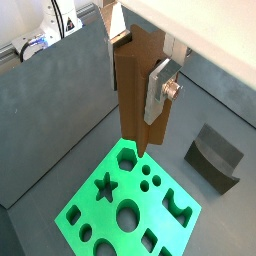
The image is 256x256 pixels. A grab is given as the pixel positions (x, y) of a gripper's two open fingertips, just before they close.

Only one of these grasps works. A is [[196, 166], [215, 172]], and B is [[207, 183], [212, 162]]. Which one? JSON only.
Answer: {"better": "B", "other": "slips"}

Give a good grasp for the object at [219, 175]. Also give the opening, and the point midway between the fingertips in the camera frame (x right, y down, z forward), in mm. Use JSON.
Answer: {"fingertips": [[207, 183], [216, 165]], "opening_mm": 51, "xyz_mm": [227, 88, 404]}

